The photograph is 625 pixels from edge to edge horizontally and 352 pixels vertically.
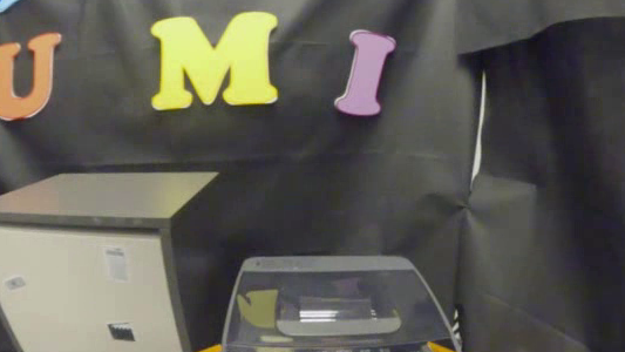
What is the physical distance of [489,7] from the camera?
22.73 inches

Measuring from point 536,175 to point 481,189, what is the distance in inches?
4.37

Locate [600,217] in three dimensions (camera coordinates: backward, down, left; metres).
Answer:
(-0.462, 0.064, -0.452)

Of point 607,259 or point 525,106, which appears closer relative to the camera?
point 607,259

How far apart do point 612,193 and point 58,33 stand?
0.984 meters

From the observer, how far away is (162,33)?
551 mm

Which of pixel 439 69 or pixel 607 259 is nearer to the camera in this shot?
pixel 607 259

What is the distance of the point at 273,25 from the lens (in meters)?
0.586

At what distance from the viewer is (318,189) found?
670 millimetres

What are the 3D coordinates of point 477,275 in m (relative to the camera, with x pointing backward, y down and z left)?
(-0.653, 0.214, -0.317)

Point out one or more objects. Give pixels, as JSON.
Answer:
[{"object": "pale door", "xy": [87, 306]}]

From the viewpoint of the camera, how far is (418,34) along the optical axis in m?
0.635

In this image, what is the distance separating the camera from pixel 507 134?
24.49 inches

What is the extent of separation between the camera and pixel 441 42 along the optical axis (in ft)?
2.088

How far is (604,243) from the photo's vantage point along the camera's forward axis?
45.4cm

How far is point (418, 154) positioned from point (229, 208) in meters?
0.361

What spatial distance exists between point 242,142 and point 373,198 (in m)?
0.265
